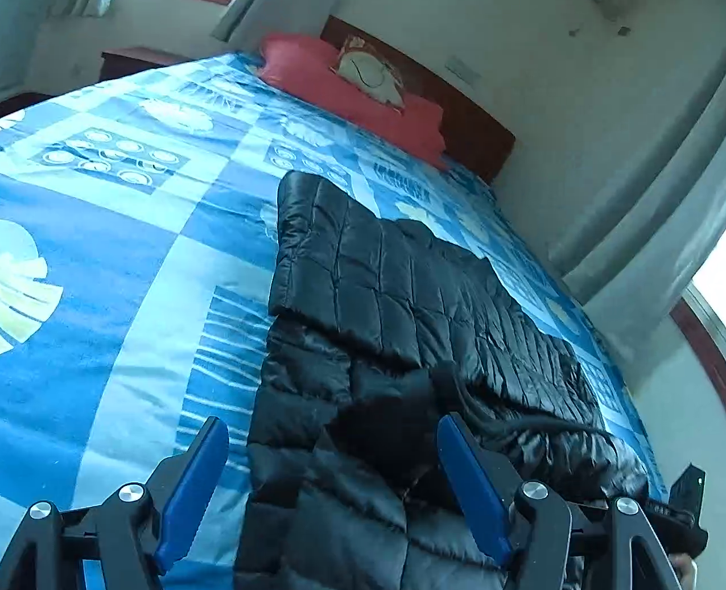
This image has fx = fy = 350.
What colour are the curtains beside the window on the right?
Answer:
Grey
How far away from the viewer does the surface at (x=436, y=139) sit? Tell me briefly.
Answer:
53.4 in.
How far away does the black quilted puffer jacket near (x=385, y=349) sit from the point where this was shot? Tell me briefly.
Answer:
Close to 9.6 in.
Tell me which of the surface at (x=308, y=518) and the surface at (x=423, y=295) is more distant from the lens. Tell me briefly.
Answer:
The surface at (x=423, y=295).
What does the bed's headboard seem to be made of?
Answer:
Dark brown wood
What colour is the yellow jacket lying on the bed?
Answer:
Black
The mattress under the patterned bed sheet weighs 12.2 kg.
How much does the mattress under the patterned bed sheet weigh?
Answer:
12.2 kg
